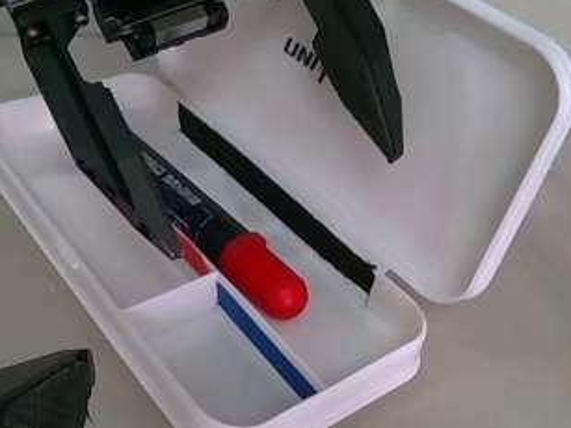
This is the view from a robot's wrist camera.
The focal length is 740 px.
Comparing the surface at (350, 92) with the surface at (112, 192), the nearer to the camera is the surface at (112, 192).
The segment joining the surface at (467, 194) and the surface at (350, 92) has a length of 5 centimetres.
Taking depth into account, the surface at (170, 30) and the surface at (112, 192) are 6 centimetres apart.
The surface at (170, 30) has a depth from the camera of 24 centimetres.
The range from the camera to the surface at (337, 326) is 25 centimetres.
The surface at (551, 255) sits 30 centimetres from the camera.
